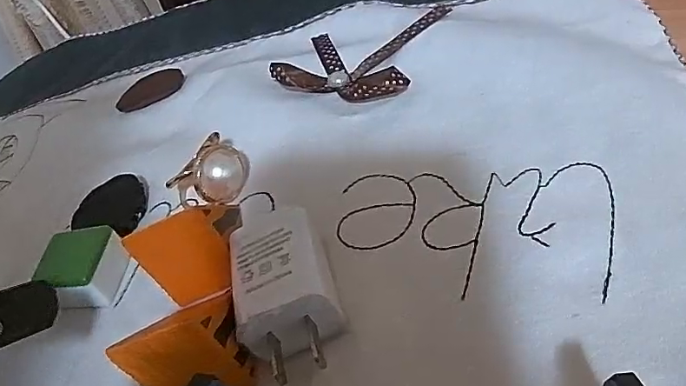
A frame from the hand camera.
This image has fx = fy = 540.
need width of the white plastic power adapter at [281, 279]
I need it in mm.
29 mm, roughly.
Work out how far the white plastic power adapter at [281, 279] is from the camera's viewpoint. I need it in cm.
That's 15 cm.
